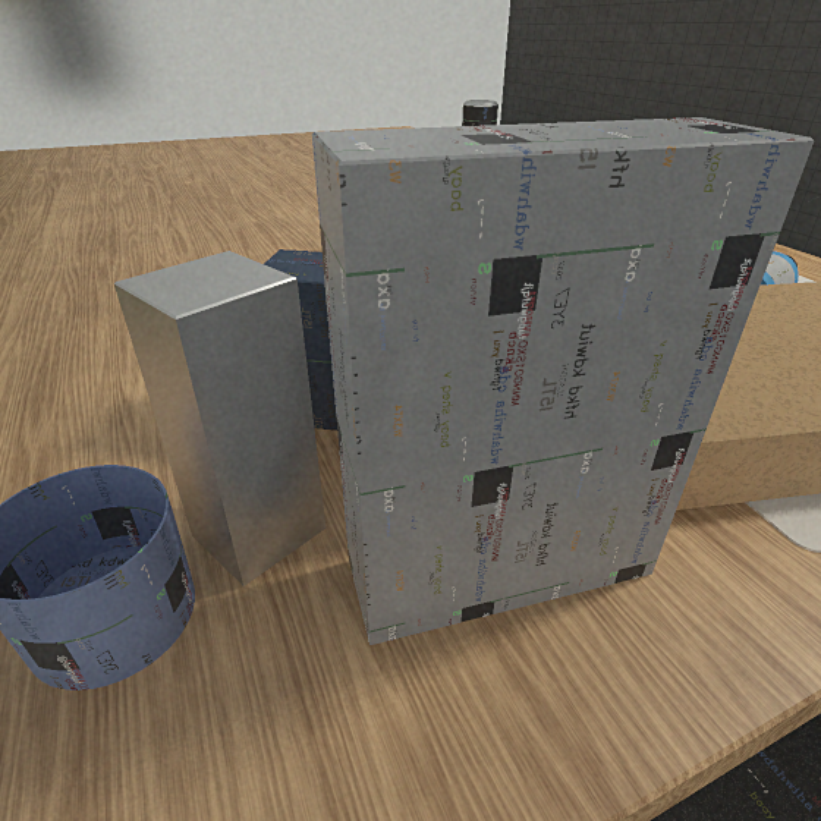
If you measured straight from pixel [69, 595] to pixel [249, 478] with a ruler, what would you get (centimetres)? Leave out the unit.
8
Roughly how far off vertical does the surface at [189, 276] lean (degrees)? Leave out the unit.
90
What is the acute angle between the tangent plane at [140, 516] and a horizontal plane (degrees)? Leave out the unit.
89
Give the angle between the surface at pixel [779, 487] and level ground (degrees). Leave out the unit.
90
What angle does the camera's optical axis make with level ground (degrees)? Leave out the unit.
34
